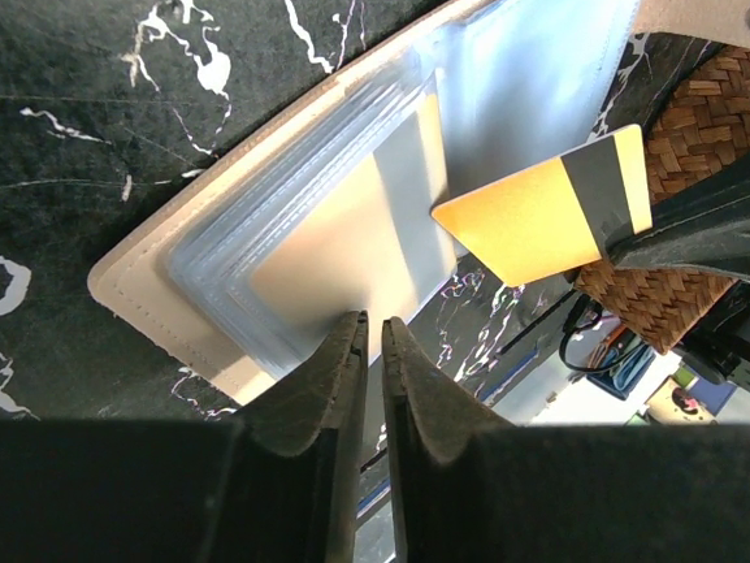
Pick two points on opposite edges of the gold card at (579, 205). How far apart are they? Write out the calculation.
Physical size ≈ 5.4 cm
Edges: (473, 251), (646, 178)
Apparent size = √((646 − 473)² + (251 − 178)²) = 188 px
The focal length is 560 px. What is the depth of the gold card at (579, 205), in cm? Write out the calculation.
Depth = focal length × physical size / apparent size = 560 × 5.4 / 188 = 16.1 cm
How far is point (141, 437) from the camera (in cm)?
3.3
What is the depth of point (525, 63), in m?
0.139
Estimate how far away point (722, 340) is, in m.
0.475
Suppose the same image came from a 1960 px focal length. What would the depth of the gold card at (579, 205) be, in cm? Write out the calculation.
Depth = focal length × physical size / apparent size = 1960 × 5.4 / 188 = 56.3 cm
